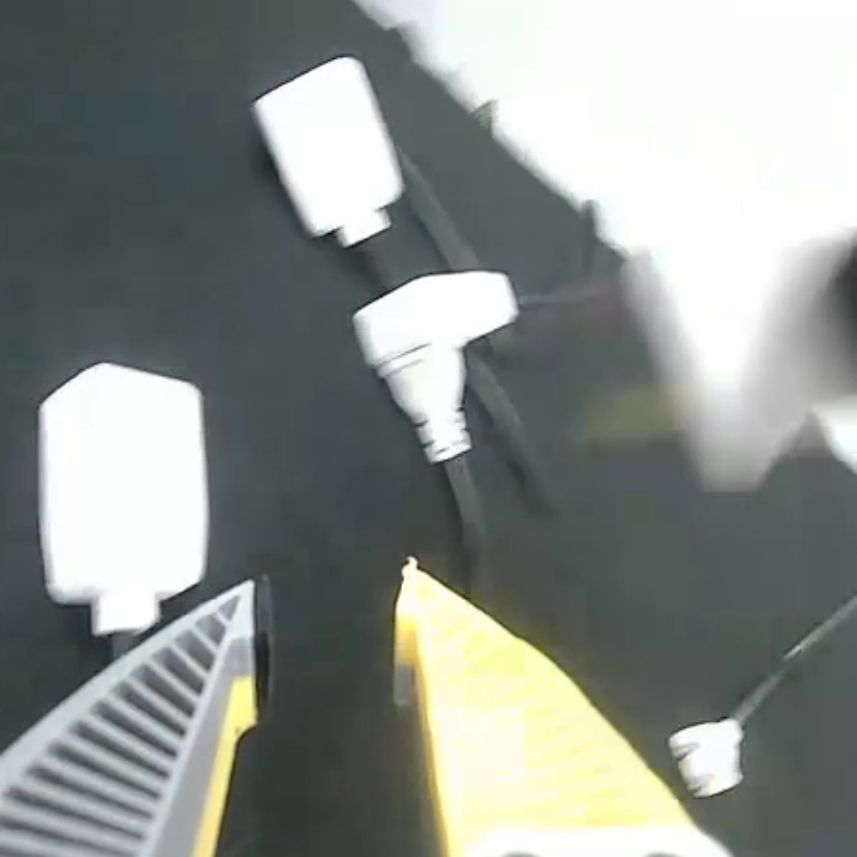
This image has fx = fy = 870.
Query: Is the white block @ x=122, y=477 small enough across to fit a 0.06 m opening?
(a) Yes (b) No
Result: a
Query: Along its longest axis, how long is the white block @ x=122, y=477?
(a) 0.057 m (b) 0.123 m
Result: a
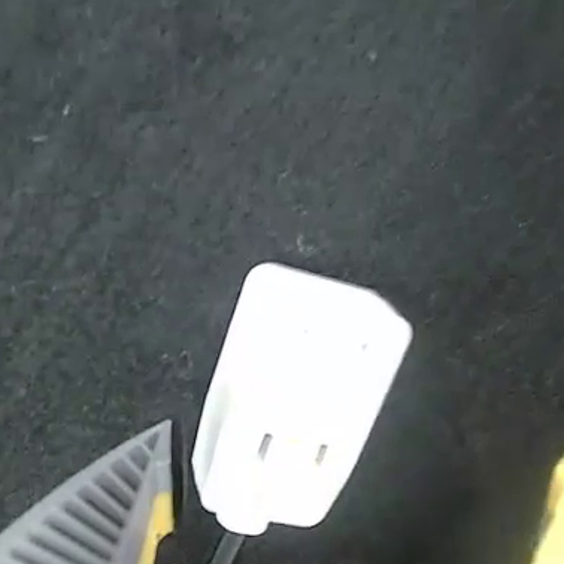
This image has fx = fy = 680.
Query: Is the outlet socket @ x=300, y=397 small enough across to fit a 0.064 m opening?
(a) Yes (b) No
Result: a
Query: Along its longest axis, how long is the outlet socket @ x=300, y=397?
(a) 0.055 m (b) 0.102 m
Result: a
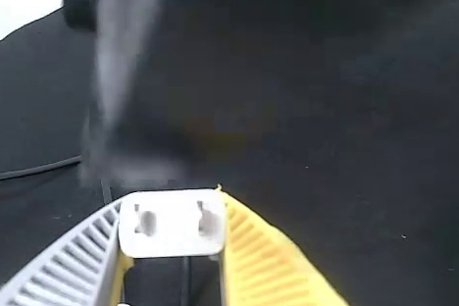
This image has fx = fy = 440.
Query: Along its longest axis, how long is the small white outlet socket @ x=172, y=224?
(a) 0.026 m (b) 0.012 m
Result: a
